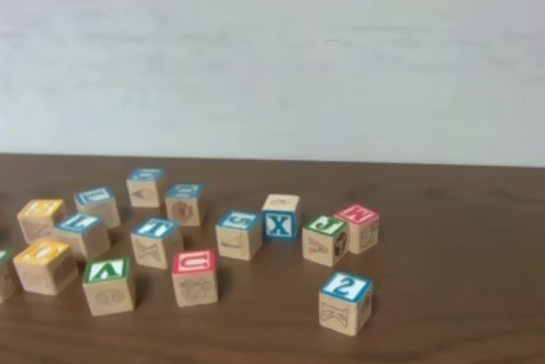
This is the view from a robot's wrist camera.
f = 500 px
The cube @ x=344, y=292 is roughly 4 centimetres across.
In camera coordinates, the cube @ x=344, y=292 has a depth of 34 centimetres.
